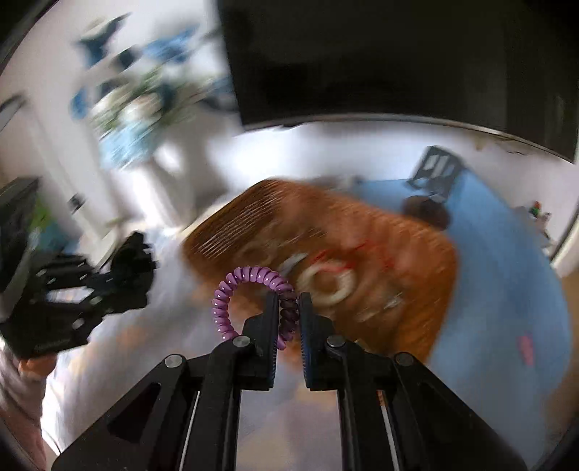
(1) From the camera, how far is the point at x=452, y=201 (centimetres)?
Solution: Approximately 33 cm
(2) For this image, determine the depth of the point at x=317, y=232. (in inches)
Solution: Approximately 12 in
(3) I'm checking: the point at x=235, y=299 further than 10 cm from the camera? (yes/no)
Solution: Yes
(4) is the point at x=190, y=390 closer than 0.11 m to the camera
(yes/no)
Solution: Yes
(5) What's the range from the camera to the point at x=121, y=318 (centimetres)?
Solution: Approximately 26 cm
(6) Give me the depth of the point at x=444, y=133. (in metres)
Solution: Approximately 0.33 m
